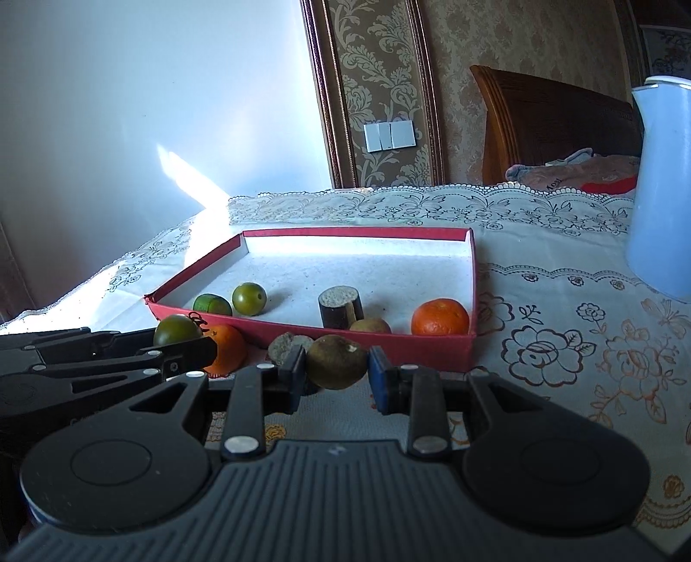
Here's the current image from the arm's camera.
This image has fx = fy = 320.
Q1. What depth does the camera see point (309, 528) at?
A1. 37 millimeters

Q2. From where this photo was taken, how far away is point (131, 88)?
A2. 719 millimeters

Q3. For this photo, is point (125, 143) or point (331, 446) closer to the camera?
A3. point (331, 446)

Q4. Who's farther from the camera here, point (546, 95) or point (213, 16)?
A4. point (546, 95)

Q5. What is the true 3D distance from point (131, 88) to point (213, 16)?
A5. 335 millimeters

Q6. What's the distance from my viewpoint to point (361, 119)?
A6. 909 millimeters

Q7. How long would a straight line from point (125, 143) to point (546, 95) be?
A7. 1670 millimeters

